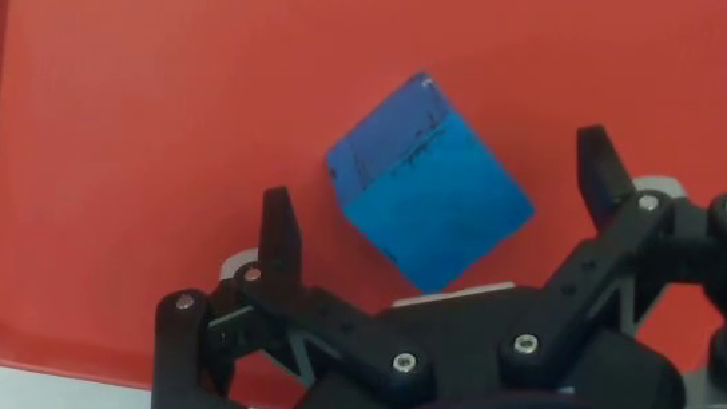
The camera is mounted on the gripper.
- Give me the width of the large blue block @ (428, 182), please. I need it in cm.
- 4.9 centimetres
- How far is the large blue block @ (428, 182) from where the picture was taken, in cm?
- 26.6 centimetres
